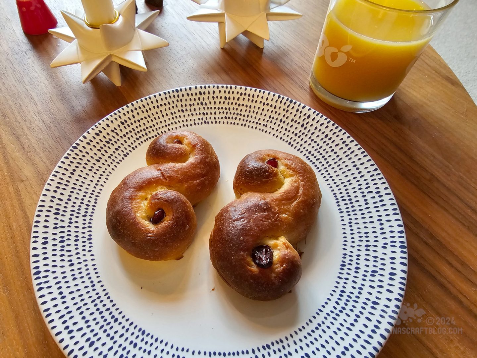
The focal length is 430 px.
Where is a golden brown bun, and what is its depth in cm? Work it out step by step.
Pixel: (264, 224)
Edge pixels: (244, 296), (285, 152)
Apparent size = √((285 − 244)² + (296 − 152)²) = 150 px
Actual size ≈ 10.0 cm
Distance from the camera = focal length × actual size ÷ apparent size = 430 × 10.0 ÷ 150 = 28.7 cm
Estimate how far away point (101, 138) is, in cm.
34.2
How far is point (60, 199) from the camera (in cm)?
31.2
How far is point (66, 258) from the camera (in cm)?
29.2
